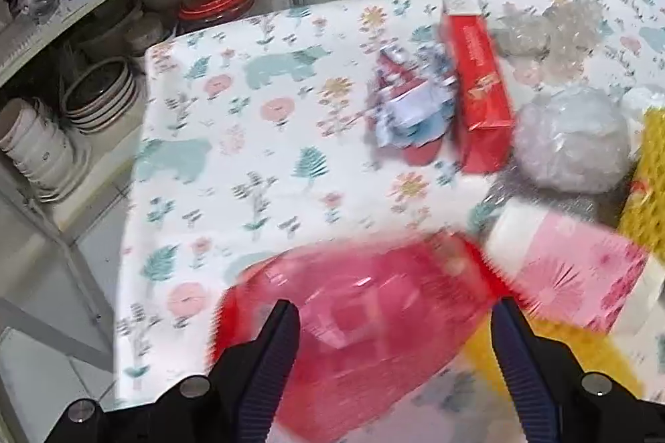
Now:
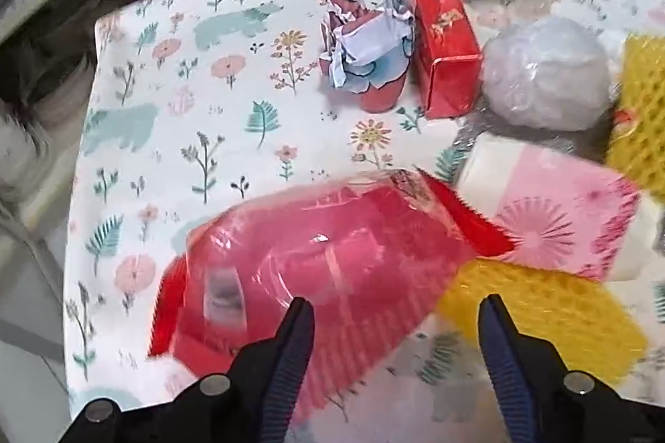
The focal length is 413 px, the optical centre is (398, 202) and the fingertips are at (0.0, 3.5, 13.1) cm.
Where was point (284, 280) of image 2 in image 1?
[330, 318]
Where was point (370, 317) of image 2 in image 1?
[401, 355]
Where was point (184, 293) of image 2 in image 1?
[236, 323]
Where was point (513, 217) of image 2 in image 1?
[532, 275]
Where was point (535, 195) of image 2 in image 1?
[553, 257]
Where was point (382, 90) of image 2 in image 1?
[423, 147]
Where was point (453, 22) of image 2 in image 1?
[489, 86]
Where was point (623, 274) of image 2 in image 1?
[626, 328]
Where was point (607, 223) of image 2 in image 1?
[615, 284]
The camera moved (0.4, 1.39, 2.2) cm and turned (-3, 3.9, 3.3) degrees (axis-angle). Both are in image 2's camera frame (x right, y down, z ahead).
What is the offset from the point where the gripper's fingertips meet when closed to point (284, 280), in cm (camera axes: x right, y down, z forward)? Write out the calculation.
Match in image 1: (330, 318)
Lens distortion: too large to triangulate
Depth by eye ≈ 15.6 cm
Right of the camera ≈ -4.5 cm
Down from the camera ≈ 3.1 cm
From the fingertips = (right, down, depth) − fingertips = (-4.5, 3.1, 15.6) − (0.0, 3.5, 13.1) = (-4.5, -0.4, 2.5) cm
Between the fingers? no
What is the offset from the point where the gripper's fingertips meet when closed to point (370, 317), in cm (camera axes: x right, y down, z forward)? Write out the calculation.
Match in image 1: (401, 355)
Lens distortion: too large to triangulate
Depth by eye ≈ 14.7 cm
Right of the camera = (x − centre x) × depth / focal length = (370 − 398) × 14.7 / 413 = -1.0 cm
Down from the camera = (y − centre y) × depth / focal length = (317 − 202) × 14.7 / 413 = 4.1 cm
From the fingertips = (right, down, depth) − fingertips = (-1.0, 4.1, 14.7) − (0.0, 3.5, 13.1) = (-1.0, 0.6, 1.6) cm
Between the fingers? maybe
